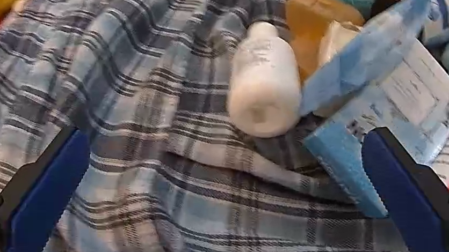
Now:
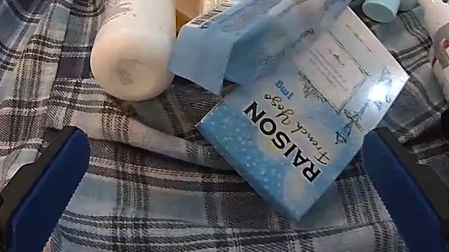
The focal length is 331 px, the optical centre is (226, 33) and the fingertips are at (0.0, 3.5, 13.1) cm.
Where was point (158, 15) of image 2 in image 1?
[288, 67]
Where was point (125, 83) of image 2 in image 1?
[257, 122]
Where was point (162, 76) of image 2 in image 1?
[290, 118]
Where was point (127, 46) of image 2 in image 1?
[265, 92]
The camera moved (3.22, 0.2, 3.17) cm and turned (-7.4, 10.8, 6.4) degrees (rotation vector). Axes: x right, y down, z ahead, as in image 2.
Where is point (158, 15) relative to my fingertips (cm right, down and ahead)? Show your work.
Match in image 1: (288, 67)
Lens distortion: small
Without the rotation = (288, 67) rotated by (7.4, -10.8, -6.4) degrees = (226, 20)
Disparity in x = 226 − 158 = 68 px
Pixels from centre = 226 − 226 = 0 px
Depth = (focal length × move right − pixels from centre × move ahead) ÷ disparity = (331 × 3.22 − 0 × 3.17) ÷ 68 = (1065.82 − 0) ÷ 68 = 1065.82 ÷ 68 = 15.7 cm
Right of the camera = (x − centre x) × depth ÷ focal length = (158 − 226) × 15.7 ÷ 331 = -3.2 cm
Down from the camera = (y − centre y) × depth ÷ focal length = (15 − 33) × 15.7 ÷ 331 = -0.9 cm
From the fingertips = (right, down, depth) − fingertips = (-3.2, -0.9, 15.7) − (0.0, 3.5, 13.1) = (-3.2, -4.4, 2.6) cm
Between the fingers? no
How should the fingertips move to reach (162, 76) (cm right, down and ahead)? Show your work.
Match in image 1: (290, 118)
Lens distortion: small
Without the rotation = (290, 118) rotated by (7.4, -10.8, -6.4) degrees = (232, 69)
Disparity in x = 232 − 162 = 70 px
Pixels from centre = 232 − 226 = 6 px
Depth = (focal length × move right − pixels from centre × move ahead) ÷ disparity = (331 × 3.22 − 6 × 3.17) ÷ 70 = (1065.82 − 19.02) ÷ 70 = 1046.8 ÷ 70 = 15.0 cm
Right of the camera = (x − centre x) × depth ÷ focal length = (162 − 226) × 15.0 ÷ 331 = -2.9 cm
Down from the camera = (y − centre y) × depth ÷ focal length = (76 − 33) × 15.0 ÷ 331 = 1.9 cm
From the fingertips = (right, down, depth) − fingertips = (-2.9, 1.9, 15.0) − (0.0, 3.5, 13.1) = (-2.9, -1.6, 1.9) cm
Between the fingers? no
